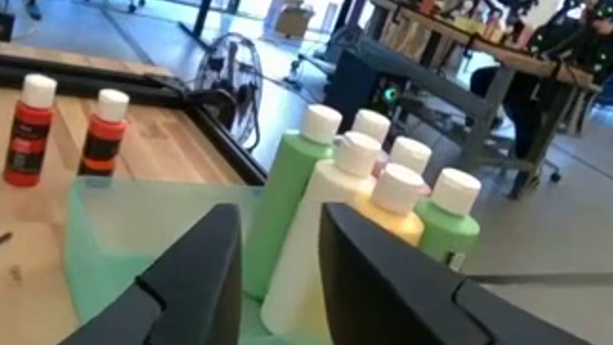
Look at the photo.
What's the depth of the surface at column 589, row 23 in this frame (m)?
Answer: 3.46
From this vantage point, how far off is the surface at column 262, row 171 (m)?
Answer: 0.71
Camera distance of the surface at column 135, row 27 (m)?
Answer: 4.28
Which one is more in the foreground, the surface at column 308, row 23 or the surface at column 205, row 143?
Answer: surface at column 205, row 143
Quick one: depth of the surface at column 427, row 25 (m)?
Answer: 3.48
